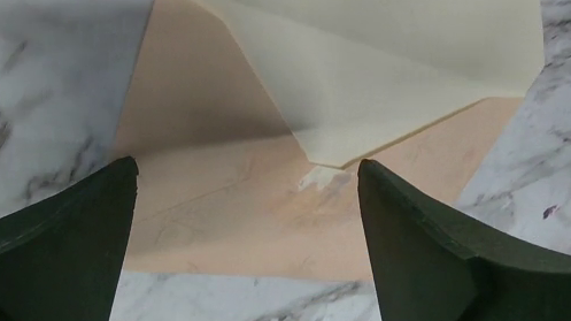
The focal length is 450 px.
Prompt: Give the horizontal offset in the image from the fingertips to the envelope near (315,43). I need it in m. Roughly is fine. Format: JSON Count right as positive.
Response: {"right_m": 0.02}

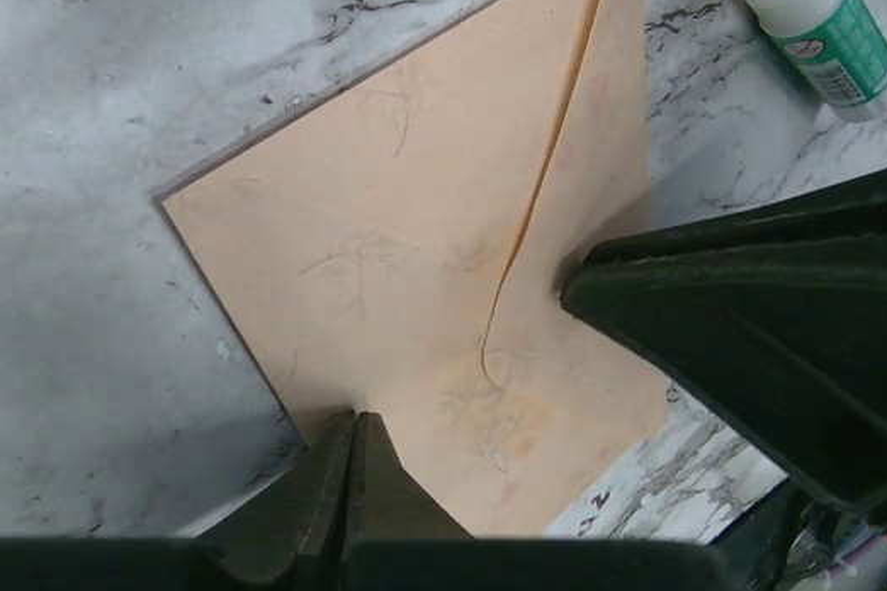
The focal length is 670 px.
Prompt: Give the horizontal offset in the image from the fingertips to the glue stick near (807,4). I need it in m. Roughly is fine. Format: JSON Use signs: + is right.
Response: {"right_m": 0.11}

